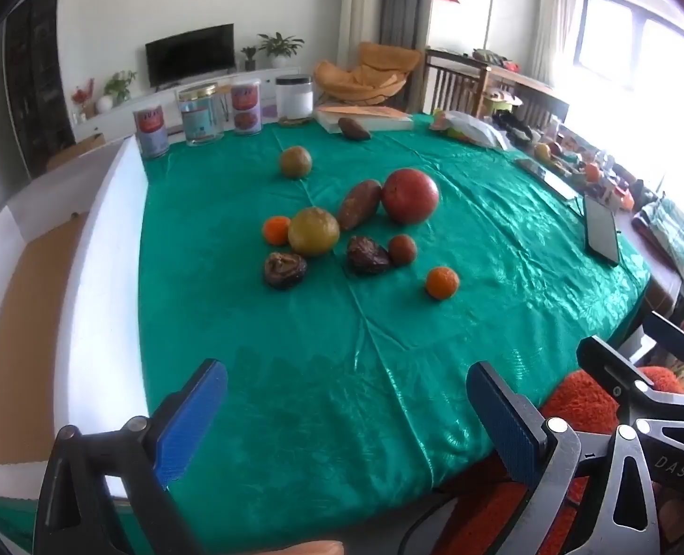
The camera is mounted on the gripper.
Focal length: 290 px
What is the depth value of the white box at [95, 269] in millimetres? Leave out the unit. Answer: 163
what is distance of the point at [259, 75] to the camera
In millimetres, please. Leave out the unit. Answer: 2180
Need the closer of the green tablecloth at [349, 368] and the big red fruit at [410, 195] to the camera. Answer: green tablecloth
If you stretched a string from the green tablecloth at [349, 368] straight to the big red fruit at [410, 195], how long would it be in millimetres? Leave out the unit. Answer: 197
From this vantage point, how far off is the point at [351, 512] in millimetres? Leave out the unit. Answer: 144
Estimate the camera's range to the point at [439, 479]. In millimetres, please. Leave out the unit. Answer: 162
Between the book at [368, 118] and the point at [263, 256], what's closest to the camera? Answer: point at [263, 256]
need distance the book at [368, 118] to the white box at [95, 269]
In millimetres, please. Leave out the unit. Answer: 587
